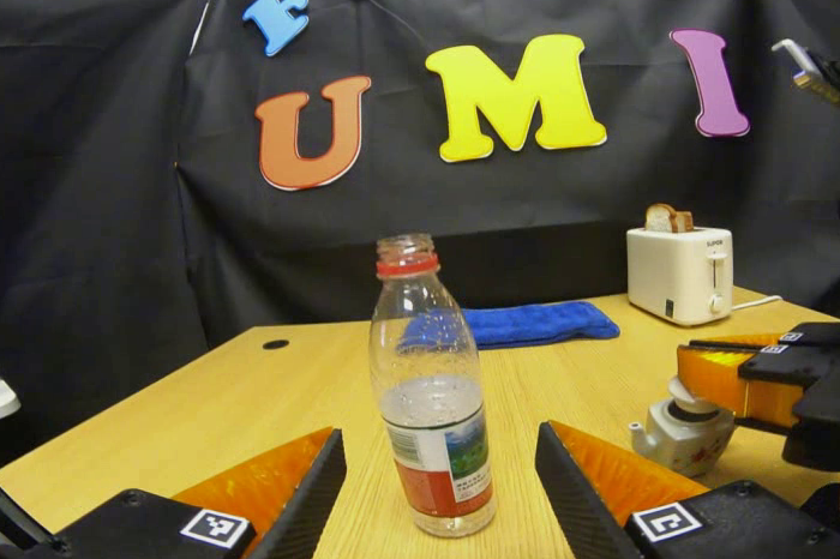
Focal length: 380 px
A grasp on the bottle requires a jaw opening of about 5.1 cm.
The estimated depth of the teapot from the camera is 17.7 cm.
From the lens, the bottle is about 16.6 cm away.
